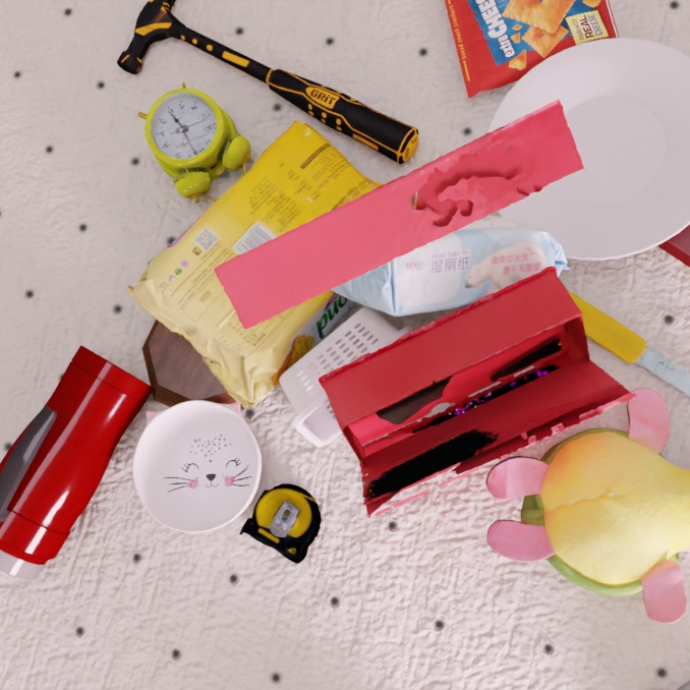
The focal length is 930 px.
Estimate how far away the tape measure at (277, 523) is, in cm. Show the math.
Edge pixels: (303, 488), (270, 547)
True size ≈ 5.9 cm
Size in the image = √((303 − 270)² + (547 − 488)²) = 68 px
Depth = focal length × true size ÷ size in the image = 930 × 5.9 ÷ 68 = 80.7 cm
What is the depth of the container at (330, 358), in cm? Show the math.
Edge pixels: (375, 310), (296, 430)
True size ≈ 12.5 cm
Size in the image = √((375 − 296)² + (430 − 310)²) = 144 px
Depth = focal length × true size ÷ size in the image = 930 × 12.5 ÷ 144 = 80.7 cm
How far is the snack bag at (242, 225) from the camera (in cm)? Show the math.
Edge pixels: (202, 360), (380, 184)
True size ≈ 22.2 cm
Size in the image = √((380 − 202)² + (360 − 184)²) = 250 px
Depth = focal length × true size ÷ size in the image = 930 × 22.2 ÷ 250 = 82.6 cm
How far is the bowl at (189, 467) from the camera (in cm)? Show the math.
Edge pixels: (197, 400), (197, 533)
True size ≈ 11.9 cm
Size in the image = 533 − 400 = 133 px
Depth = focal length × true size ÷ size in the image = 930 × 11.9 ÷ 133 = 83.2 cm
